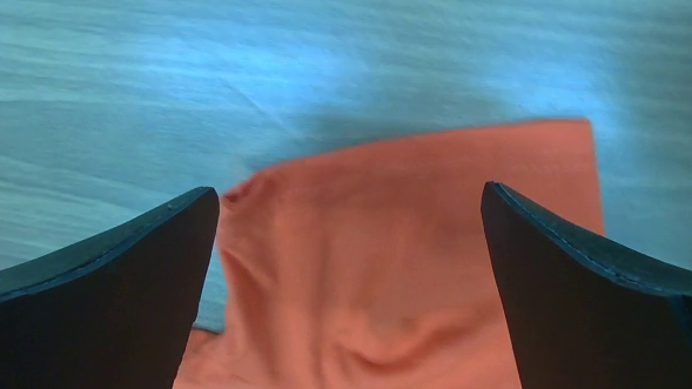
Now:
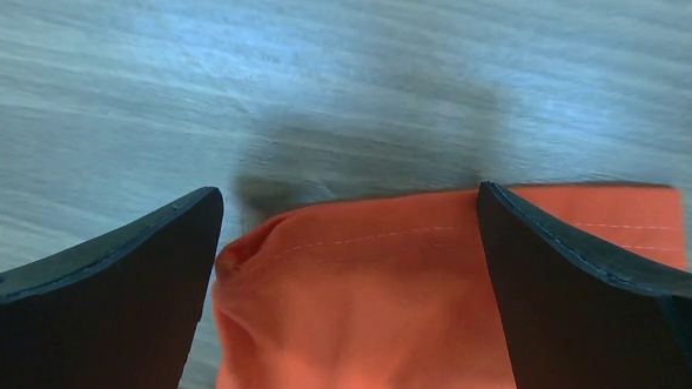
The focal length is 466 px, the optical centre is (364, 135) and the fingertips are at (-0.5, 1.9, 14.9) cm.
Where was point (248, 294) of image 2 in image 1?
[244, 236]
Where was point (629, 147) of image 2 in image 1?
[543, 89]
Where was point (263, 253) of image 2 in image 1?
[254, 200]
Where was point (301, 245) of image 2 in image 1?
[283, 189]
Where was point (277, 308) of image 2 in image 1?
[269, 246]
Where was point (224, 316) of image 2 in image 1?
[227, 254]
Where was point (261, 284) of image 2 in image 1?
[254, 227]
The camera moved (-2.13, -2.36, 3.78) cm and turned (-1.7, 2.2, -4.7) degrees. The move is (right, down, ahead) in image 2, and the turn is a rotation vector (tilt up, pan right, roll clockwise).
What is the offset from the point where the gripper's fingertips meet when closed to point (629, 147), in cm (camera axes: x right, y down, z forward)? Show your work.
Match in image 1: (543, 89)
Lens distortion: small
With the camera's turn undone = (543, 89) rotated by (1.7, -2.2, 4.7) degrees = (527, 90)
Shift in x = 527 - 629 = -102 px
Pixels from centre = 527 - 364 = 163 px
Depth = (focal length * move right - pixels from centre * move ahead) / shift = (466 * (-2.13) - 163 * 3.78) / (-102) = (-992.58 - 616.14) / (-102) = -1608.72 / (-102) = 15.8 cm
Right of the camera = (x - centre x) * depth / focal length = (629 - 364) * 15.8 / 466 = 9.0 cm
Down from the camera = (y - centre y) * depth / focal length = (147 - 135) * 15.8 / 466 = 0.4 cm
From the fingertips = (right, down, depth) - fingertips = (9.0, 0.4, 15.8) - (-0.5, 1.9, 14.9) = (9.5, -1.5, 0.9) cm
Is that point where the fingertips would close? no
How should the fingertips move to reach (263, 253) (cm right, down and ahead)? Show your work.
Match in image 1: (254, 200)
Lens distortion: small
With the camera's turn undone = (254, 200) rotated by (1.7, -2.2, 4.7) degrees = (231, 177)
Shift in y = 177 - 253 = -76 px
Pixels from centre = 177 - 135 = 42 px
Depth = (focal length * move down - pixels from centre * move ahead) / shift = (466 * (-2.36) - 42 * 3.78) / (-76) = (-1099.76 - 158.76) / (-76) = -1258.52 / (-76) = 16.6 cm
Right of the camera = (x - centre x) * depth / focal length = (263 - 364) * 16.6 / 466 = -3.6 cm
Down from the camera = (y - centre y) * depth / focal length = (253 - 135) * 16.6 / 466 = 4.2 cm
From the fingertips = (right, down, depth) - fingertips = (-3.6, 4.2, 16.6) - (-0.5, 1.9, 14.9) = (-3.1, 2.3, 1.7) cm
Is that point where the fingertips would close? no
